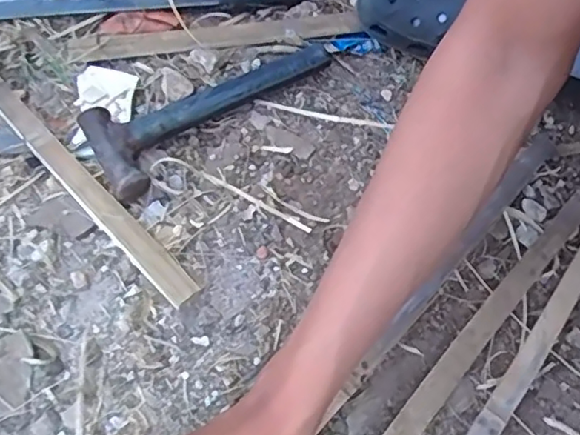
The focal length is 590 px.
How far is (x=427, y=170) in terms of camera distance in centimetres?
35.3

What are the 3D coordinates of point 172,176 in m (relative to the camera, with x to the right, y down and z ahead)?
(-0.100, -0.037, 0.525)

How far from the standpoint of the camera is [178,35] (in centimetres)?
58.1

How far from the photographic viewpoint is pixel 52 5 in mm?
606

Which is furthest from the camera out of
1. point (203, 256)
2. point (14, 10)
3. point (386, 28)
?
point (14, 10)

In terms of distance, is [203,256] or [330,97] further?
[330,97]

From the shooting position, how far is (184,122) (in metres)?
0.52

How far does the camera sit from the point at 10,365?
0.47 meters

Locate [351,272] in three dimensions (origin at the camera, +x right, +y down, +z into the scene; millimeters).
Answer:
(39, 34, 371)

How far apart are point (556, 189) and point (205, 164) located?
1.042 feet

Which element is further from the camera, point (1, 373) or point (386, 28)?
point (386, 28)

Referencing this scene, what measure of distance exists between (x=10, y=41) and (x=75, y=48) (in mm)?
72

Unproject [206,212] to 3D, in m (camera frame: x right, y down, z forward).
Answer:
(-0.069, -0.006, 0.513)

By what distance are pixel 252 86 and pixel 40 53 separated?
8.40 inches

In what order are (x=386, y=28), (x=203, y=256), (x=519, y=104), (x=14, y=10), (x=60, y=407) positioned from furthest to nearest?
(x=14, y=10) → (x=386, y=28) → (x=203, y=256) → (x=60, y=407) → (x=519, y=104)

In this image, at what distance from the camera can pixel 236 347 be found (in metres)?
0.48

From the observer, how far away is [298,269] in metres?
0.49

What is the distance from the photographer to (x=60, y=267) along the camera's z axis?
1.659 feet

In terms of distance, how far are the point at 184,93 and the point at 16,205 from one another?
0.17 meters

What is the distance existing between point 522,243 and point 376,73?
0.22 metres

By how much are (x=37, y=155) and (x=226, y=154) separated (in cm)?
15.6

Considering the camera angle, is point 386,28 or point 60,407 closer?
point 60,407

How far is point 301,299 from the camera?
483 mm
